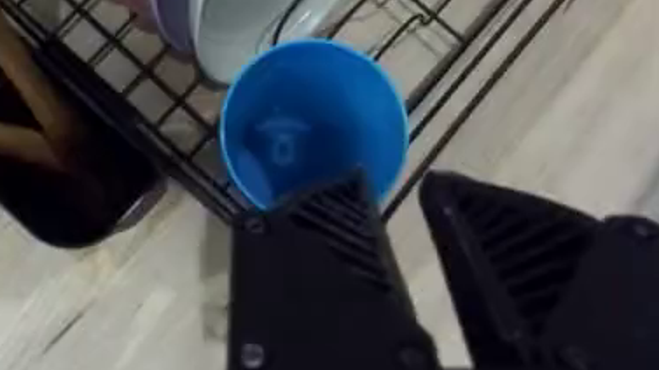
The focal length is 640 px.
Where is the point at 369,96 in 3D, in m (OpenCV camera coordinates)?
(0.017, -0.039, 0.285)

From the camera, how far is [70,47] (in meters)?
0.363

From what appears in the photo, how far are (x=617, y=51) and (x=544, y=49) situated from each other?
0.054 metres

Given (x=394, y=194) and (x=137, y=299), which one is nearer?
(x=137, y=299)

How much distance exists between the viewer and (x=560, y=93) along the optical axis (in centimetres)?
44.5

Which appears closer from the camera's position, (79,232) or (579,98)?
(79,232)

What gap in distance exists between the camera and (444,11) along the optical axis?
43.2cm

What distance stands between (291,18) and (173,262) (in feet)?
0.534

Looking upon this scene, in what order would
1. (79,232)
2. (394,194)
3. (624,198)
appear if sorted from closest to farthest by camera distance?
(79,232)
(394,194)
(624,198)

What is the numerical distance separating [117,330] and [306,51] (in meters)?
0.199

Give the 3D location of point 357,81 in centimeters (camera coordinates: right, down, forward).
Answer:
(1.2, -4.6, 28.2)

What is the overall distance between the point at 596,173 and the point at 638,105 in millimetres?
59

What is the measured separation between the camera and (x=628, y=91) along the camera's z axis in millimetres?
458

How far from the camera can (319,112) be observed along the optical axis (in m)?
0.324

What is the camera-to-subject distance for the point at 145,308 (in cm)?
36.3

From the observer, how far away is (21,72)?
241 mm

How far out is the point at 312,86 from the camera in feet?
0.995

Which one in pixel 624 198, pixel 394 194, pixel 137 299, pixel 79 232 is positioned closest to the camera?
pixel 79 232

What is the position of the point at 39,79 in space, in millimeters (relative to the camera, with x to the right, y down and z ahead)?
(-119, -43, 248)

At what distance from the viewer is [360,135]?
30.6 centimetres

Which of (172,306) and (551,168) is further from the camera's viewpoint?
(551,168)

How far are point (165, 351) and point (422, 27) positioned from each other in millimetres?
262

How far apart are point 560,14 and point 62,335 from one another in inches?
15.08
